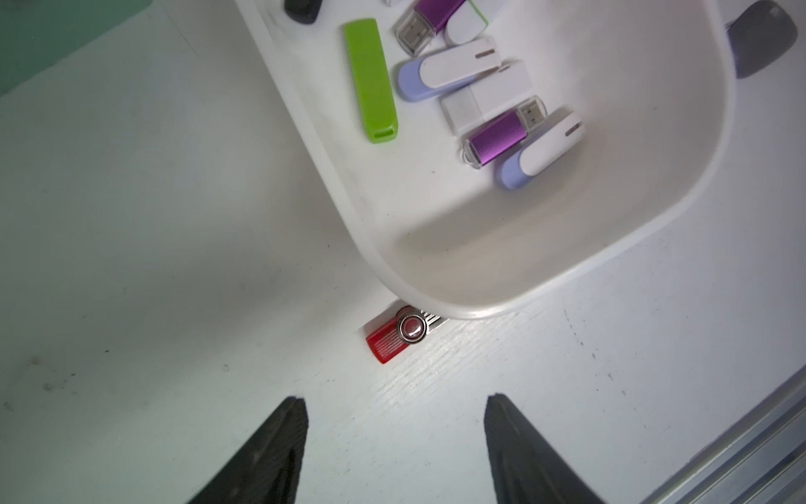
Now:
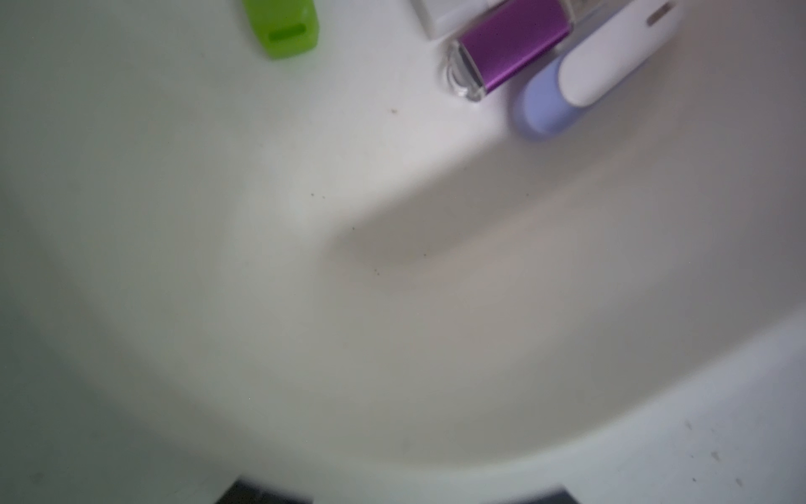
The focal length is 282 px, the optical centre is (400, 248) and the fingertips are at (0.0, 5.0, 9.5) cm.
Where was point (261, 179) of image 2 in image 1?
[363, 204]
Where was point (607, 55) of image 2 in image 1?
[545, 150]
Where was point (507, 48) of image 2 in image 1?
[494, 144]
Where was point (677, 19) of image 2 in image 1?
[582, 132]
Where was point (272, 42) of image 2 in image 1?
[375, 138]
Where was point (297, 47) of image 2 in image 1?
[386, 139]
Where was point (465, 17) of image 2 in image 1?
[472, 126]
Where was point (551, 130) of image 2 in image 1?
[515, 187]
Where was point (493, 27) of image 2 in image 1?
[487, 133]
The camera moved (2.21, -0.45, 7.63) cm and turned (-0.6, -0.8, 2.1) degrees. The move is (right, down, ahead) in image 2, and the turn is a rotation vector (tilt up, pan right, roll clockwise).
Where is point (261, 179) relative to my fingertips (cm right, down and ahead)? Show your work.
Match in image 1: (363, 204)
Lens distortion: small
Without the rotation = (363, 204) rotated by (0.6, 0.8, -2.1) degrees = (365, 202)
Disparity in x = 365 - 261 = 104 px
Pixels from centre = 365 - 400 = -35 px
Depth = (focal length * move right - pixels from centre * move ahead) / disparity = (282 * 2.21 - (-35) * 7.63) / 104 = (623.22 - (-267.05)) / 104 = 890.27 / 104 = 8.6 cm
Right of the camera = (x - centre x) * depth / focal length = (261 - 400) * 8.6 / 282 = -4.2 cm
Down from the camera = (y - centre y) * depth / focal length = (179 - 248) * 8.6 / 282 = -2.1 cm
Offset = (right, down, depth) - fingertips = (-4.2, -2.1, 8.6) - (0.0, 5.0, 9.5) = (-4.2, -7.1, -0.9) cm
Is that point where the fingertips would close? no
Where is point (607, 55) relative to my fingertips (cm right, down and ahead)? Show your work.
Match in image 1: (545, 150)
Lens distortion: small
Without the rotation = (545, 150) rotated by (0.6, 0.8, -2.1) degrees = (547, 141)
Disparity in y = 141 - 55 = 86 px
Pixels from centre = 141 - 248 = -107 px
Depth = (focal length * move down - pixels from centre * move ahead) / disparity = (282 * (-0.45) - (-107) * 7.63) / 86 = (-126.9 - (-816.41)) / 86 = 689.51 / 86 = 8.0 cm
Right of the camera ~ 5.9 cm
Down from the camera ~ -5.1 cm
Offset = (right, down, depth) - fingertips = (5.9, -5.1, 8.0) - (0.0, 5.0, 9.5) = (5.9, -10.1, -1.5) cm
Is that point where the fingertips would close? no
